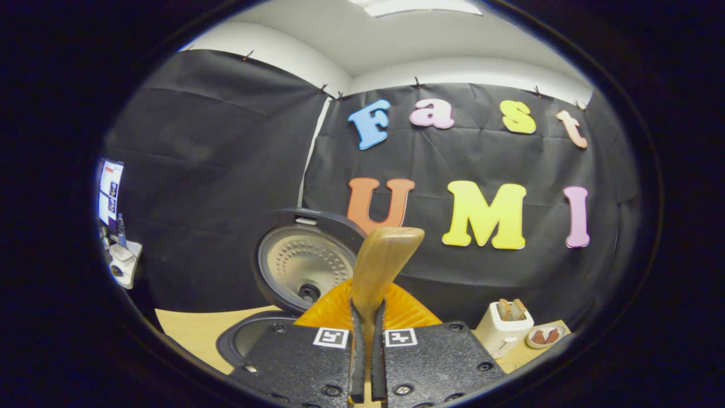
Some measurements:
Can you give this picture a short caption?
Gripper holding a wooden handle before colourful wall letters
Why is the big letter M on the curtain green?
The letter M is actually yellow, not green.
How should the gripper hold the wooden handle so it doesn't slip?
Firmly, with both jaws closed evenly.
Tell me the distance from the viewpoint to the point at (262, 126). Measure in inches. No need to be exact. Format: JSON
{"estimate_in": 33}
